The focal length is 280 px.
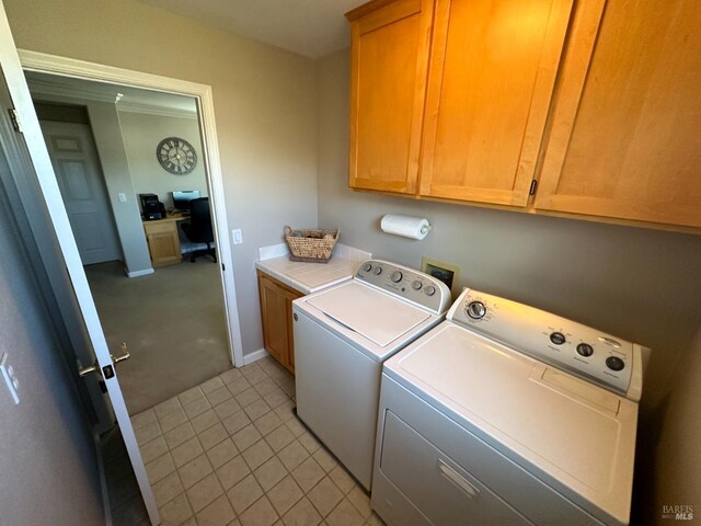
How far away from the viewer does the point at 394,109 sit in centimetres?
132

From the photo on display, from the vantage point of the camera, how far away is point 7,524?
0.51 metres

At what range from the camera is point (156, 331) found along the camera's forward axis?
275 cm

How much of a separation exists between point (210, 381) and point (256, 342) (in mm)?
429

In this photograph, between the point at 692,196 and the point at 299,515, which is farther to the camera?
the point at 299,515

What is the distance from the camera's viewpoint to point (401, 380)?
3.30 feet

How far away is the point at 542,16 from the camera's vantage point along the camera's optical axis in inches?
34.2

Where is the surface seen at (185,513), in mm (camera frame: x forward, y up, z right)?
(1316, -1197, -788)

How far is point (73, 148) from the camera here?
399cm

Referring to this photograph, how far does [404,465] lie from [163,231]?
15.5 feet

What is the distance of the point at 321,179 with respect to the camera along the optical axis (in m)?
2.30

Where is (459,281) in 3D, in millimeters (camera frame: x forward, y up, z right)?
(1555, -102, 615)

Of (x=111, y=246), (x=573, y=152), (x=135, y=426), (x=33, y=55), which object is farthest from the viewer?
(x=111, y=246)

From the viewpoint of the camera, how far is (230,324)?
2145 mm

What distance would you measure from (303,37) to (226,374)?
2434 mm

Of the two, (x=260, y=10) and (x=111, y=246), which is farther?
(x=111, y=246)

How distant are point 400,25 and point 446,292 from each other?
125cm

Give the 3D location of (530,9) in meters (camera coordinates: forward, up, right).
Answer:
(0.89, 0.82, 0.58)

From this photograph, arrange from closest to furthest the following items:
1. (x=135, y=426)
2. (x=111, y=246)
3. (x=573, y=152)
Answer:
1. (x=573, y=152)
2. (x=135, y=426)
3. (x=111, y=246)

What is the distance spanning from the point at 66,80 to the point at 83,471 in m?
3.52

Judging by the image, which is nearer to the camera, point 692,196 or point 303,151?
point 692,196

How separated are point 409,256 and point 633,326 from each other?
3.45 ft

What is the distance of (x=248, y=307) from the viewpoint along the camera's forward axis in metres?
2.20
